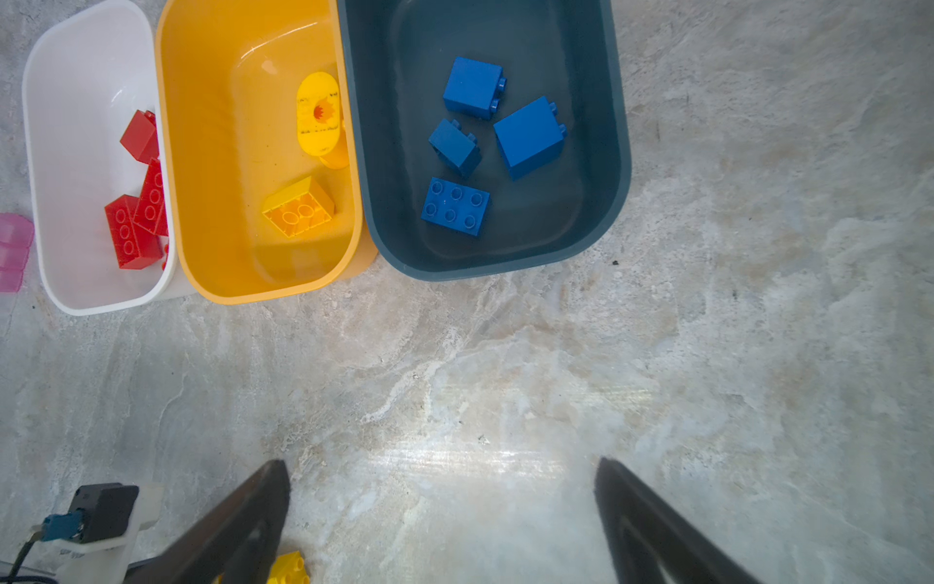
Prompt: With col = int(2 * x / width), which index would the square yellow brick at column 299, row 208 get, column 0 or column 1?
A. column 0 B. column 1
Response: A. column 0

Prompt: Turn the photo upside down with a half-turn. Is the square yellow brick at column 299, row 208 then to the right or left of the blue cube brick at column 530, row 132?
A. left B. right
Response: B. right

